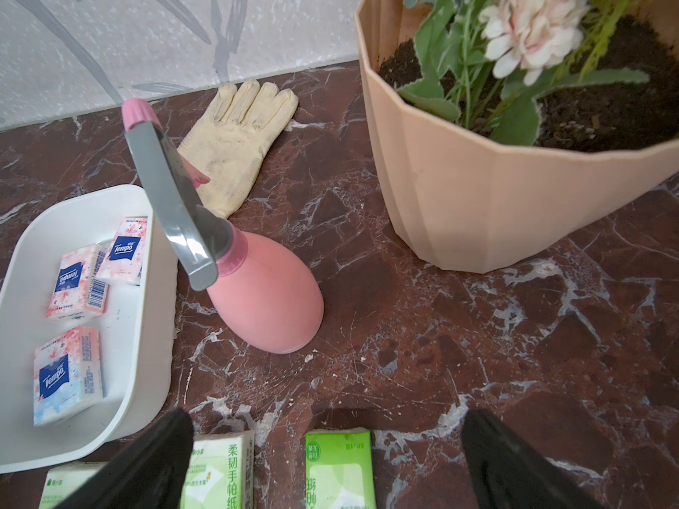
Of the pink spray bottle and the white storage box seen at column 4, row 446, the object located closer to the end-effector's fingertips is the pink spray bottle.
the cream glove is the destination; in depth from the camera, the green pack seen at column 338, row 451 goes farther
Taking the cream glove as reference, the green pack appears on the right side in the photo.
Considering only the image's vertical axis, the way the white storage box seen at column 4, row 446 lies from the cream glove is down.
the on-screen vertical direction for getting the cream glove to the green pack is down
